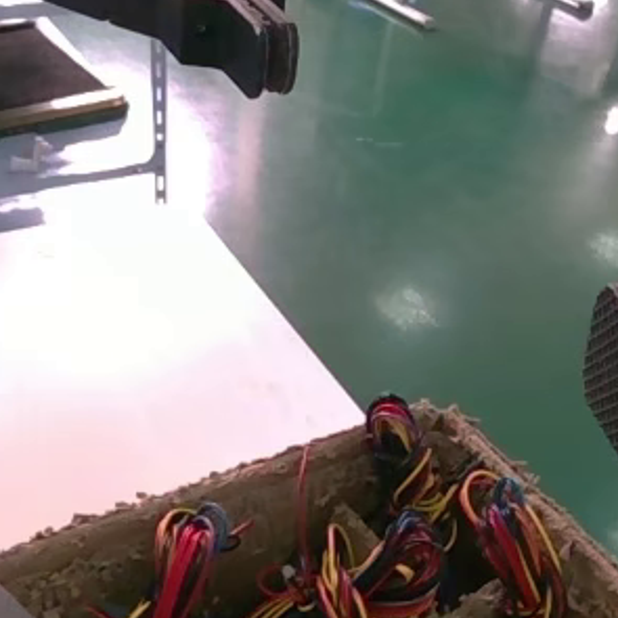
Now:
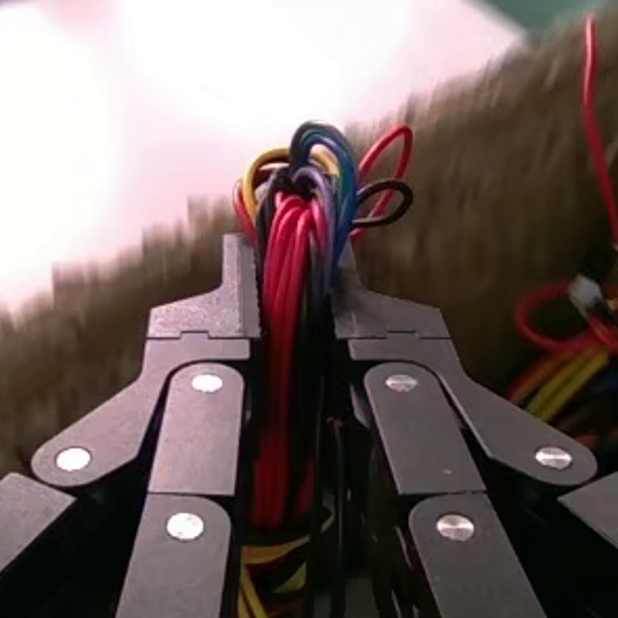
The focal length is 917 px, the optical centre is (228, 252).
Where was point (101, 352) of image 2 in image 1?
[89, 554]
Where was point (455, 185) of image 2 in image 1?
[254, 504]
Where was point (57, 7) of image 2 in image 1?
out of view
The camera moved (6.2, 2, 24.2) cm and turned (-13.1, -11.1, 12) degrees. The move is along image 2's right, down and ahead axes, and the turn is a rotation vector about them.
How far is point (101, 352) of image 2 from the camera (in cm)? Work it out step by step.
Match in image 1: (89, 554)
Lens distortion: small
Corrected for the turn = (89, 554) rotated by (13.1, 11.1, -12) degrees = (311, 337)
Shift in x = 311 − 101 = 210 px
Pixels from centre = 311 − 228 = 83 px
Depth = (focal length × move right − pixels from centre × move ahead) / shift = (917 × 6.2 − 83 × 24.2) / 210 = (5685.4 − 2008.6) / 210 = 3676.8 / 210 = 17.5 cm
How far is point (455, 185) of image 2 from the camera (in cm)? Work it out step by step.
Match in image 1: (254, 504)
Lens distortion: small
Corrected for the turn = (254, 504) rotated by (13.1, 11.1, -12) degrees = (461, 264)
Shift in y = 264 − 185 = 79 px
Pixels from centre = 264 − 252 = 12 px
Depth = (focal length × move down − pixels from centre × move ahead) / shift = (917 × 2 − 12 × 24.2) / 79 = (1834 − 290.4) / 79 = 1543.6 / 79 = 19.5 cm
